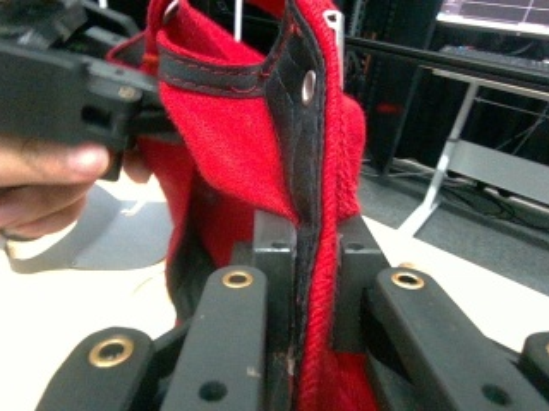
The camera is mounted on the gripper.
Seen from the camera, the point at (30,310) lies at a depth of 41.0 centimetres.
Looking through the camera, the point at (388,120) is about 185.5 centimetres away.
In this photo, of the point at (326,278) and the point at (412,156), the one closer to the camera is the point at (326,278).
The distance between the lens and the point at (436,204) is 187.0 centimetres.
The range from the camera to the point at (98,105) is 10.9 centimetres.
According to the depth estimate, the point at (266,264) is 7.9 centimetres from the camera.
